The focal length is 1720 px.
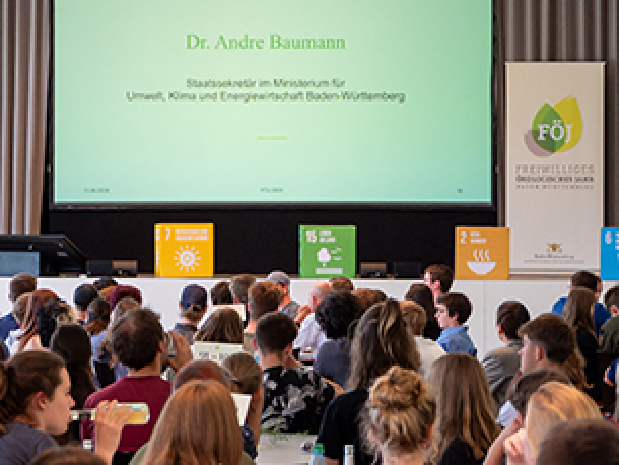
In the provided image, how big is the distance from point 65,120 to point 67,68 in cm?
53

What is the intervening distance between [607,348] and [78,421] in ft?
12.1

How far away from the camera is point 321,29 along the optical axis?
1743cm

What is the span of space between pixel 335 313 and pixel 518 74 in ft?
32.1

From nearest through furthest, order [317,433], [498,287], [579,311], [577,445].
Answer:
[577,445]
[317,433]
[579,311]
[498,287]

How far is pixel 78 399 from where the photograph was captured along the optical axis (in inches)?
254

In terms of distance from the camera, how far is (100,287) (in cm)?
1151

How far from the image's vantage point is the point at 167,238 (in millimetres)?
14153

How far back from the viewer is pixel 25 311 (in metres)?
8.69

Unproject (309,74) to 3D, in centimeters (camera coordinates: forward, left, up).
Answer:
(1746, 1, 159)

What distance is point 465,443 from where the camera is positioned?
5.49 metres

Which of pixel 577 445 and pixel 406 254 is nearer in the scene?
pixel 577 445

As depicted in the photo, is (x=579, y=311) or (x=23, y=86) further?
(x=23, y=86)

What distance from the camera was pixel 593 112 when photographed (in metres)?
17.4

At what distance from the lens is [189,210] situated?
1757 cm

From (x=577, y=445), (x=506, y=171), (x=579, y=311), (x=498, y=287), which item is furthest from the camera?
(x=506, y=171)

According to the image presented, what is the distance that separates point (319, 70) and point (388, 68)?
0.69m

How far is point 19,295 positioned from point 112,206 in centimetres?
785

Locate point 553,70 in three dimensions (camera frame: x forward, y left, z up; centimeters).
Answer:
(1744, -241, 161)

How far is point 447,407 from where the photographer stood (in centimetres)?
557

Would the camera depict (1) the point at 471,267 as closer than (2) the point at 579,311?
No

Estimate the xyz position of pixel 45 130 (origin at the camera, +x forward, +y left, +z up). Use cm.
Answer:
(1751, 269, 103)

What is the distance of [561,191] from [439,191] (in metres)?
1.20
